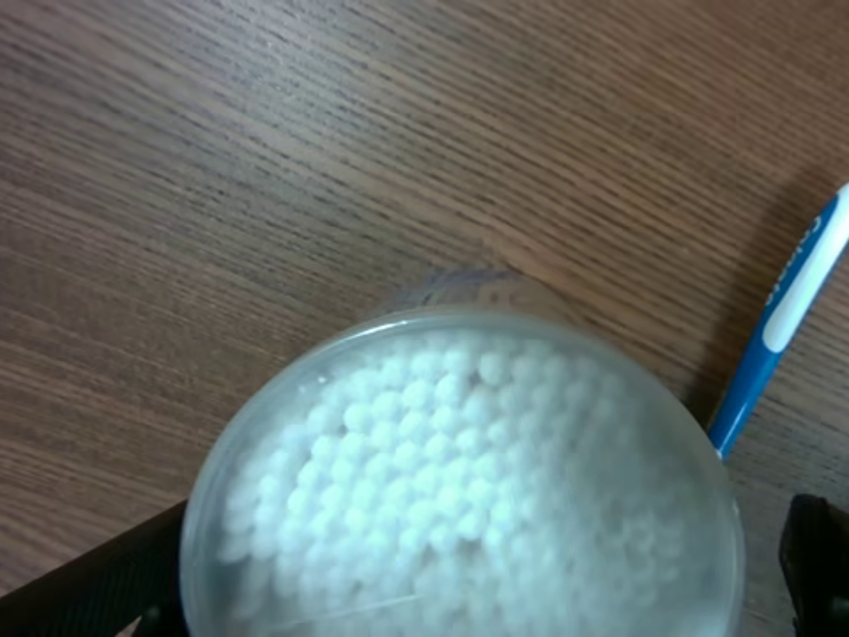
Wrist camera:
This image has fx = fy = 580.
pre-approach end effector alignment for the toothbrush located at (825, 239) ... 8 cm right, 3 cm up
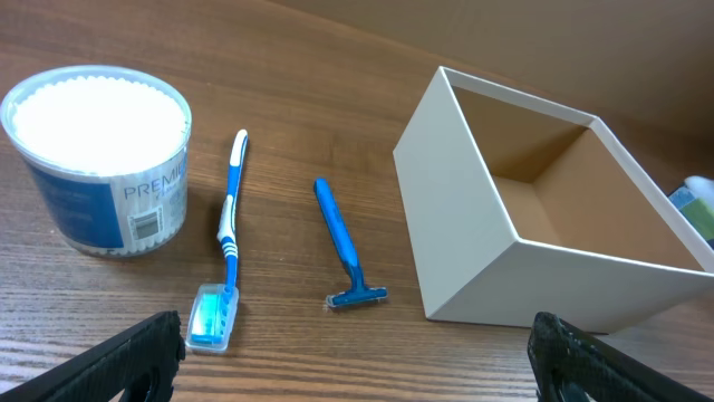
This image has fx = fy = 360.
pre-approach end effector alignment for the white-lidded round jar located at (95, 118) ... 13 cm left, 3 cm up
